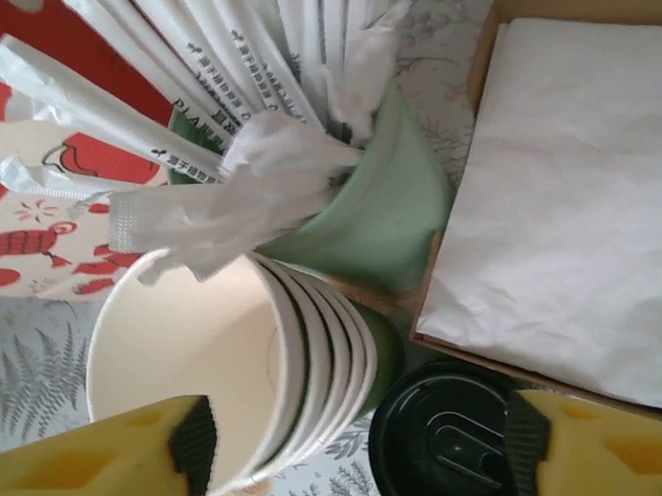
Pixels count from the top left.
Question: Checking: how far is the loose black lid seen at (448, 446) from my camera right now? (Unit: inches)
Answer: approx. 10.4 inches

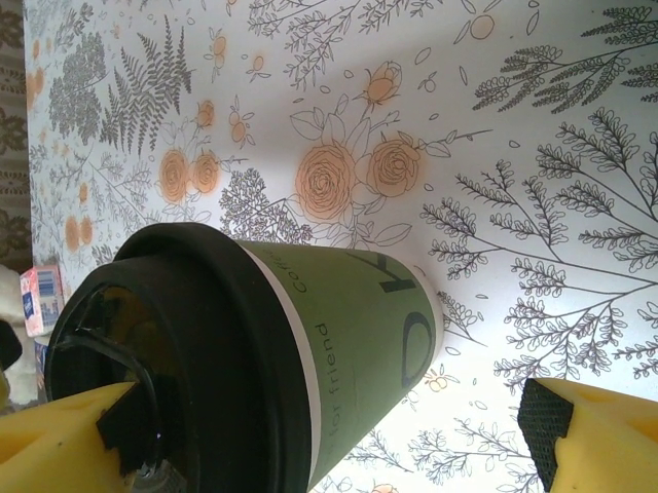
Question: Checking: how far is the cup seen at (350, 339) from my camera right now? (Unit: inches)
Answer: approx. 4.4 inches

